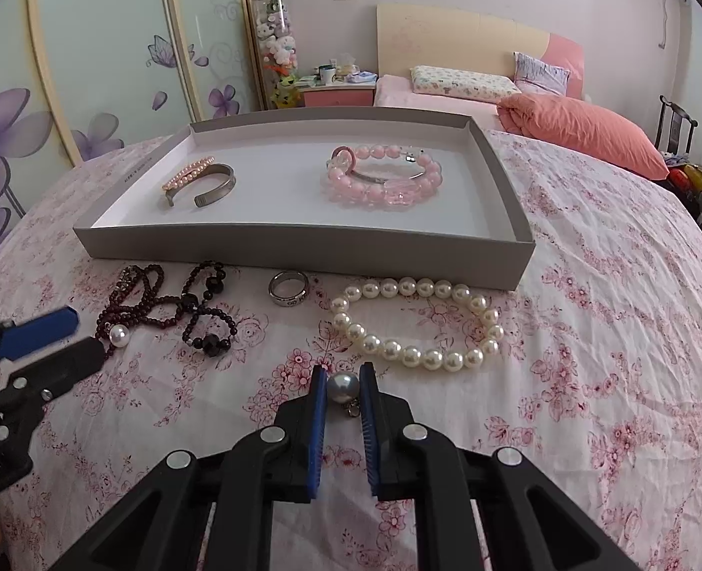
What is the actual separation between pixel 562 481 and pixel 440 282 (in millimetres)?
114

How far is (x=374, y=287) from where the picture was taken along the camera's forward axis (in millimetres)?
154

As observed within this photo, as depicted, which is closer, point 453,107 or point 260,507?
point 260,507

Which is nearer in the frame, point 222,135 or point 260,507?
point 260,507

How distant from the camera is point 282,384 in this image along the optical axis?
0.126 metres

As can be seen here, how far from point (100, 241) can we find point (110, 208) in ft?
0.200

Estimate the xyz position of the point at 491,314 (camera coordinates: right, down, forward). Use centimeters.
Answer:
(6.7, 1.3, 13.7)

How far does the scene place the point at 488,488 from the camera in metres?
0.061

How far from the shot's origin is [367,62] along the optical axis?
5.605 ft

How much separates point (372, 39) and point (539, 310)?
2189 millimetres

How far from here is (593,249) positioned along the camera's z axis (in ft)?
0.578

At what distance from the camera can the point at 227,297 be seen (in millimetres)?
160

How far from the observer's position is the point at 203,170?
254mm

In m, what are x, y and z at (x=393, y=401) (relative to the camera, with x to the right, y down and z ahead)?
(0.014, 0.037, 0.094)

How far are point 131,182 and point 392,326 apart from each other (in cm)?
27.9

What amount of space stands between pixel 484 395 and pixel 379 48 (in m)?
2.154

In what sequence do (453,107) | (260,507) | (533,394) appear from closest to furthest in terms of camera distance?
(260,507) < (533,394) < (453,107)

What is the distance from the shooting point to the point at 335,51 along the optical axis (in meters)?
1.672

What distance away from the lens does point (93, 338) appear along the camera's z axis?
10.1 cm

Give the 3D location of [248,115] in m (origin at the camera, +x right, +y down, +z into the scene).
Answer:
(-0.113, -0.192, 0.294)

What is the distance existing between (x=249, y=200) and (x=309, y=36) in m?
2.153

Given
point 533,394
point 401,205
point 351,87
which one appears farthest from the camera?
point 351,87

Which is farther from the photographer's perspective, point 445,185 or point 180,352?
point 445,185
